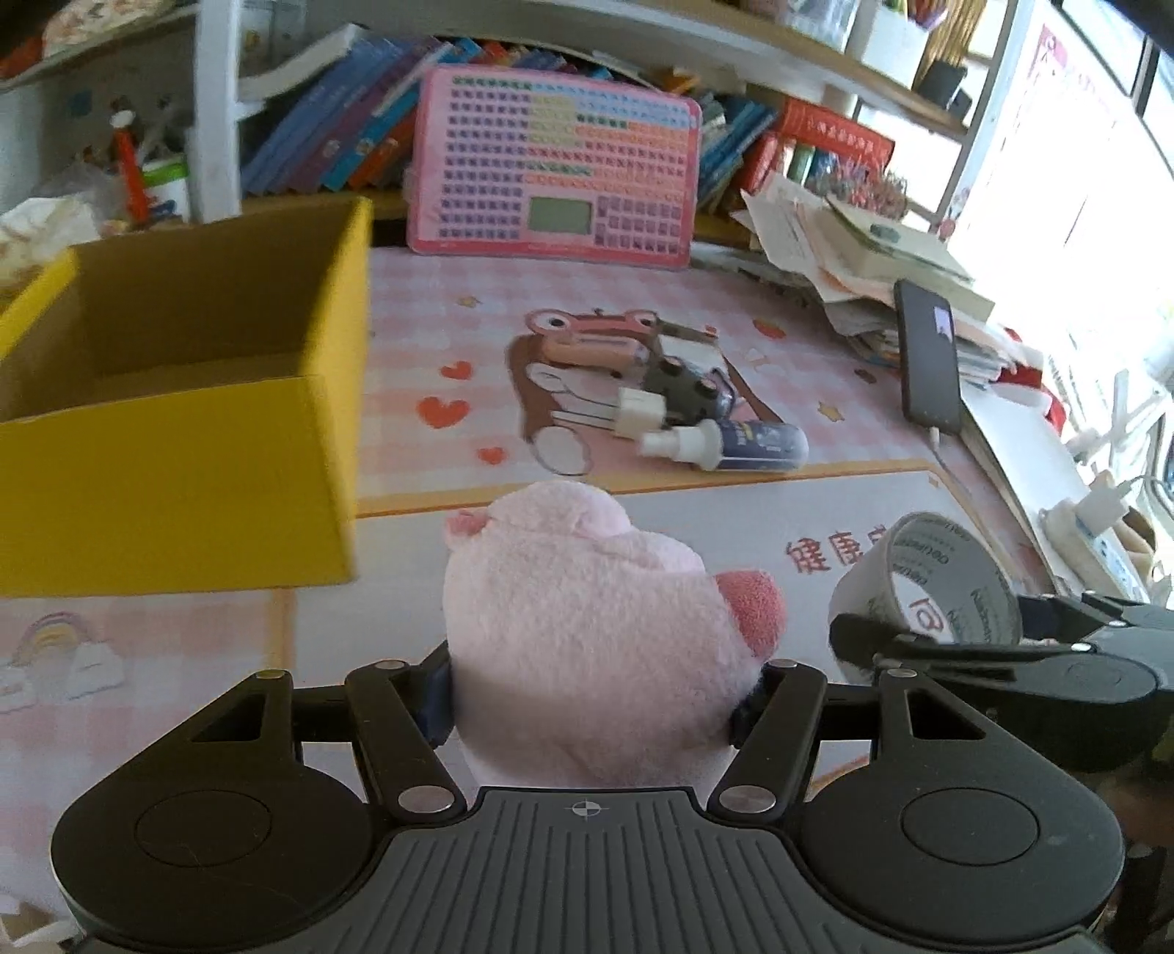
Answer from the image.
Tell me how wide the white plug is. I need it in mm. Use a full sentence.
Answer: A gripper closing on the white plug needs an opening of about 32 mm.
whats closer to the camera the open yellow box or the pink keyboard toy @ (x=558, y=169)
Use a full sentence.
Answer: Checking the open yellow box against the pink keyboard toy @ (x=558, y=169), the one with less depth is the open yellow box.
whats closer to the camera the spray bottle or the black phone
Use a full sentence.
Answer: Measured from the camera, the closer of the spray bottle and the black phone is the spray bottle.
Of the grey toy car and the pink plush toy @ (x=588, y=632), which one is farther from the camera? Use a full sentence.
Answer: Seen from the camera, of the pink plush toy @ (x=588, y=632) and the grey toy car the further one is the grey toy car.
